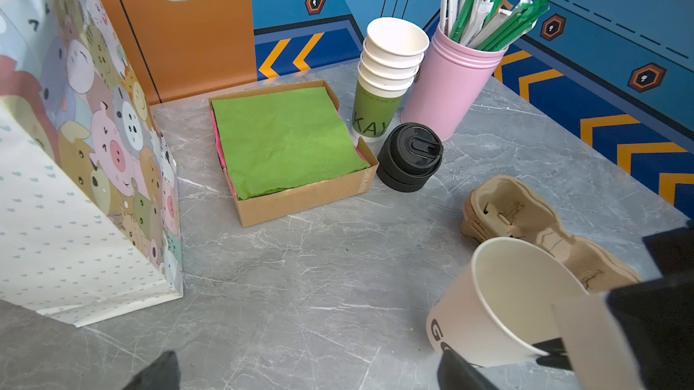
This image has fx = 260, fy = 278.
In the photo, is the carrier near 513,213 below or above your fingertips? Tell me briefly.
The carrier near 513,213 appears above the fingertips in the photo.
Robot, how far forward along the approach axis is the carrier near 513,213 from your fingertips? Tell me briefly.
28.0 centimetres in the pointing direction.
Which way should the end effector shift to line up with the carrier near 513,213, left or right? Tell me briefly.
Right, no doubt.
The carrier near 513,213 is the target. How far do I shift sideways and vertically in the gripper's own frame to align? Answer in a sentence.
The gripper should go 29.4 centimetres to the right and 8.2 centimetres down.
